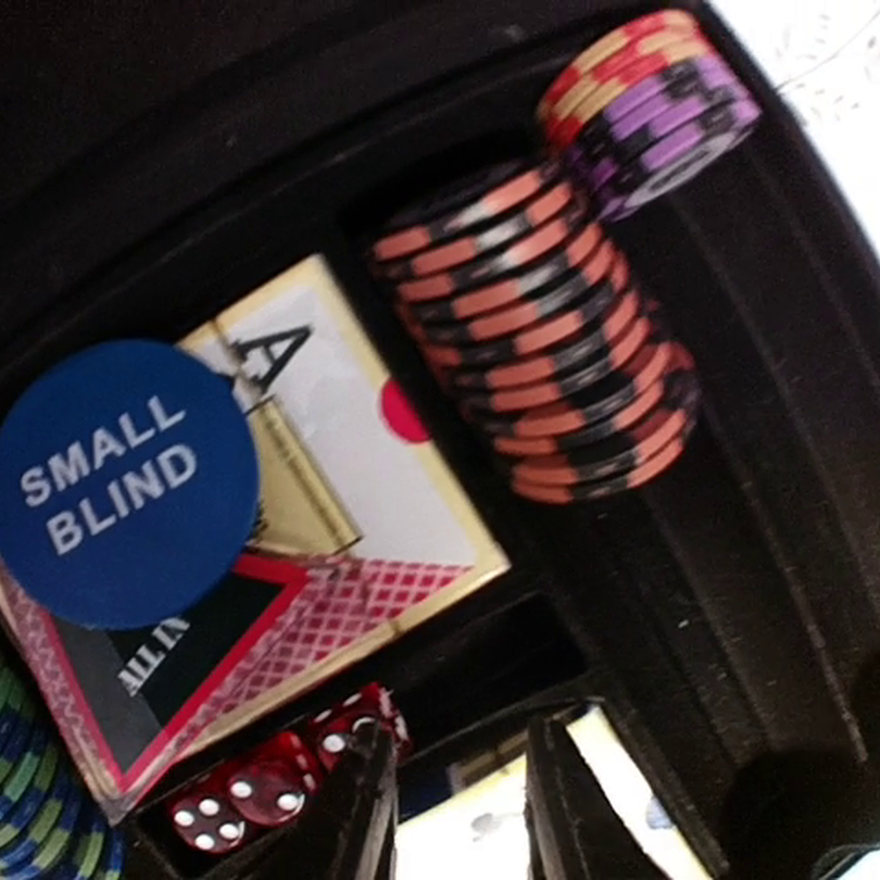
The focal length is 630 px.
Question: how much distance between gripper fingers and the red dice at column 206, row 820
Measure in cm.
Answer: 5.9 centimeters.

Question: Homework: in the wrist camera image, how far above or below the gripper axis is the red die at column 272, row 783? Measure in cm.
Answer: Down: 2.0 centimeters.

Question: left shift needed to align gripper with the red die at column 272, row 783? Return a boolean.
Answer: True

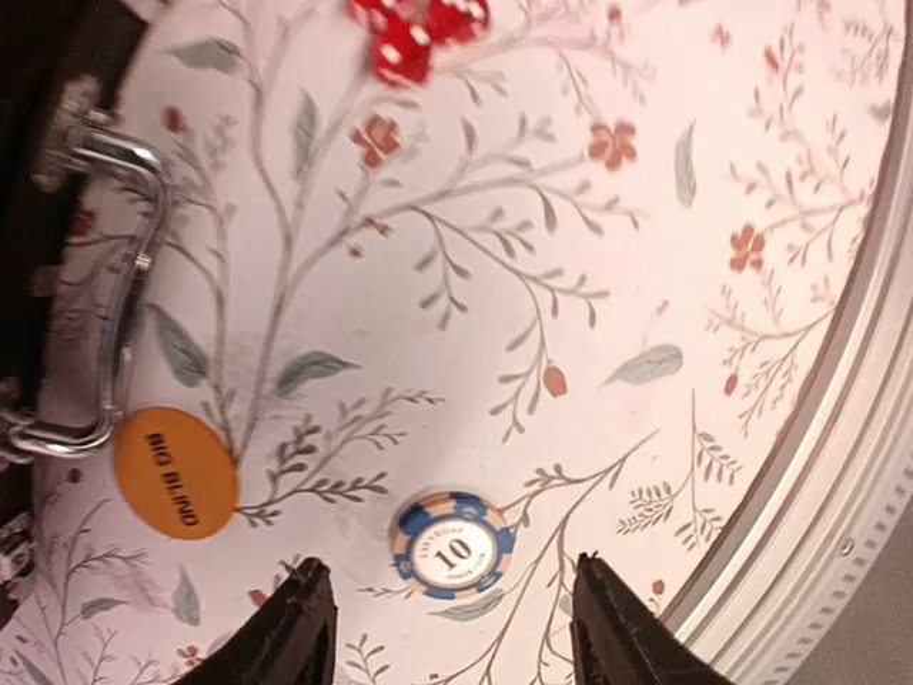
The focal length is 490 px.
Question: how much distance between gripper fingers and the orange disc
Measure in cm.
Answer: 10.4 centimeters.

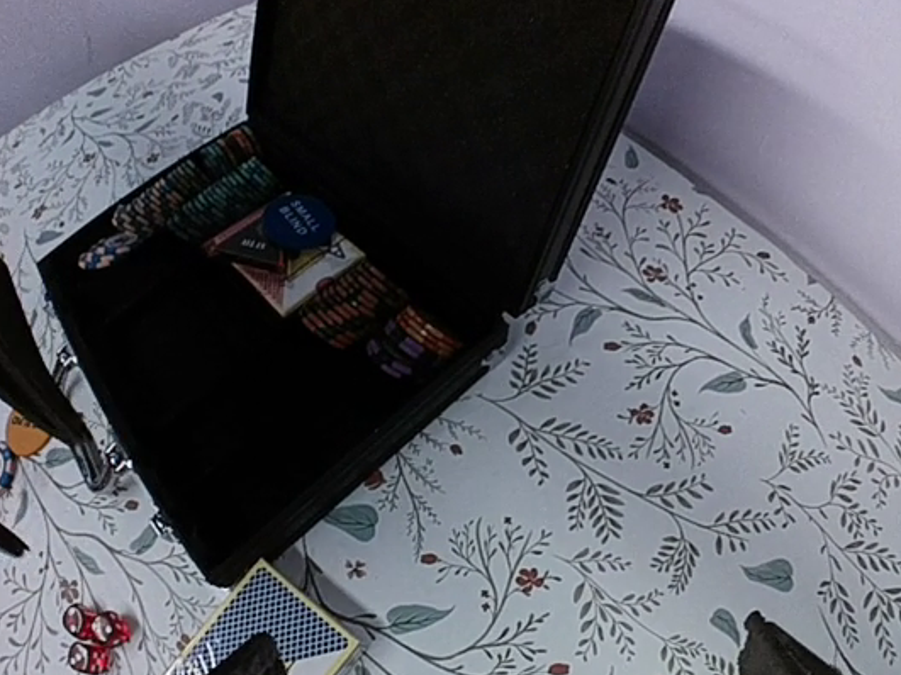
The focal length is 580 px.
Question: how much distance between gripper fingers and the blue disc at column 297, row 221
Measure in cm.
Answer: 31.9 centimeters.

